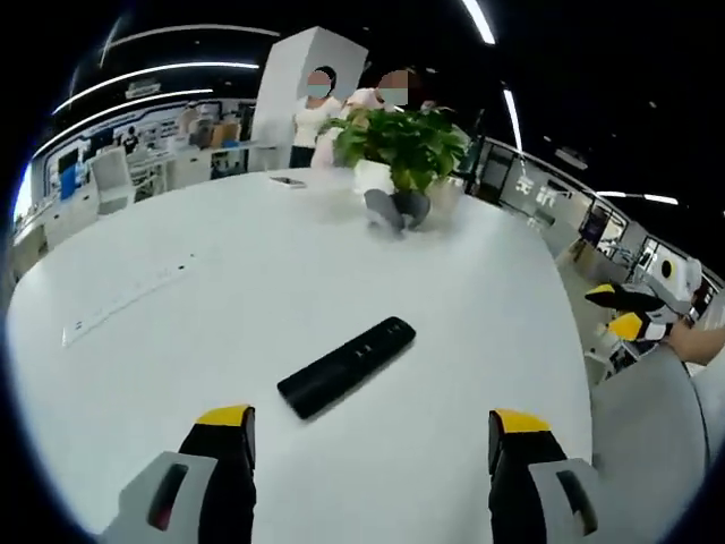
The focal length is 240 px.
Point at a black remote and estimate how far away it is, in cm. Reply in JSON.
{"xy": [315, 385], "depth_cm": 18.1}
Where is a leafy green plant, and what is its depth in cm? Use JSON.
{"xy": [421, 146], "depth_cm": 46.5}
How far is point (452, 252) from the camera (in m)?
0.492
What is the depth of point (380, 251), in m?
0.420
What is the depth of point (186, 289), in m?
0.238
